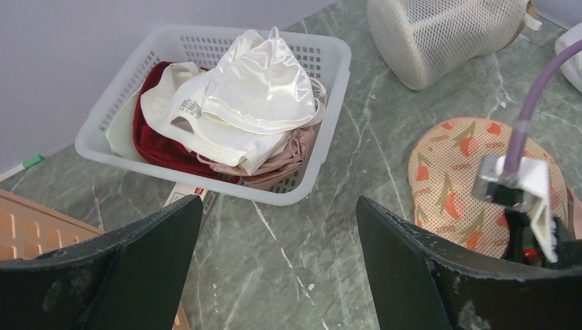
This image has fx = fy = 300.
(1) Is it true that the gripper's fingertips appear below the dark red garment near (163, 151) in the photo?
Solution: yes
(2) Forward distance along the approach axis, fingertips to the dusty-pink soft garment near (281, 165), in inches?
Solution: 6.6 inches
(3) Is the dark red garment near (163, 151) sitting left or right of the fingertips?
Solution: left
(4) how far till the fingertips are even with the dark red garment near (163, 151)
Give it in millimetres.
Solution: 219 millimetres
